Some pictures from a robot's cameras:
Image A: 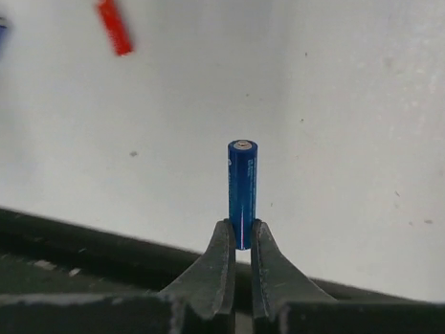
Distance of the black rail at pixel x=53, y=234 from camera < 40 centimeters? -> yes
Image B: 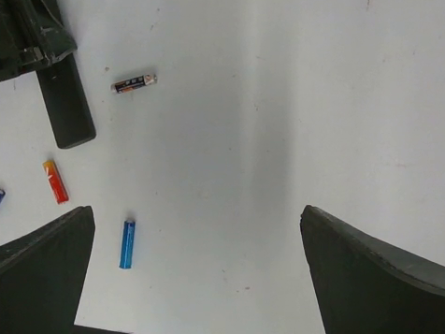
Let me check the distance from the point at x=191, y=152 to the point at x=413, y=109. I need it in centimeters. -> 17.8 centimeters
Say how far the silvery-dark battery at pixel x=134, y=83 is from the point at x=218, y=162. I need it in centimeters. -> 10.2 centimeters
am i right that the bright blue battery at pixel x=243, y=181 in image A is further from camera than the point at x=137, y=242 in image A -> no
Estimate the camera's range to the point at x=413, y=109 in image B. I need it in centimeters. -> 28.4 centimeters
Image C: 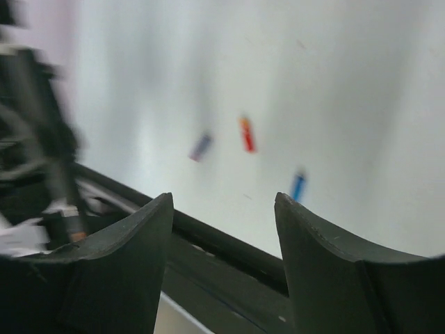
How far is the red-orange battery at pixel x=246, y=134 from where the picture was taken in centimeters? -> 34.3 centimeters
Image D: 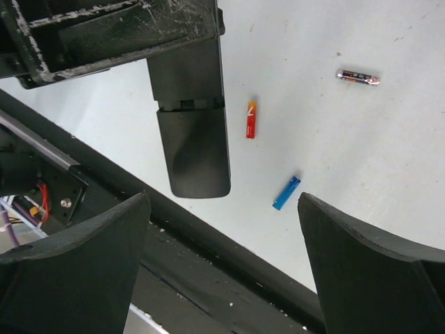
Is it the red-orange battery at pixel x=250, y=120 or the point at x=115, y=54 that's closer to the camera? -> the point at x=115, y=54
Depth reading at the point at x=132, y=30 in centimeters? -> 12.4 centimeters
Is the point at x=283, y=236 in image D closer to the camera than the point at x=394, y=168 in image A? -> no
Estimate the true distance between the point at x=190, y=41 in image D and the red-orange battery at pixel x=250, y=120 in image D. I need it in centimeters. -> 20.0 centimeters
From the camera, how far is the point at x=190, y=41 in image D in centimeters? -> 12.4 centimeters
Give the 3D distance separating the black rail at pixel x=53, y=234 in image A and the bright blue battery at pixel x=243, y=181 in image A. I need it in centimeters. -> 20.2 centimeters
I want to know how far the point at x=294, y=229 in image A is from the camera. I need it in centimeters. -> 22.8 centimeters
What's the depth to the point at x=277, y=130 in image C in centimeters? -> 32.1 centimeters
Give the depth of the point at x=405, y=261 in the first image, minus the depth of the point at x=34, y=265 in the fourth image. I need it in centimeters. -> 15.7 centimeters
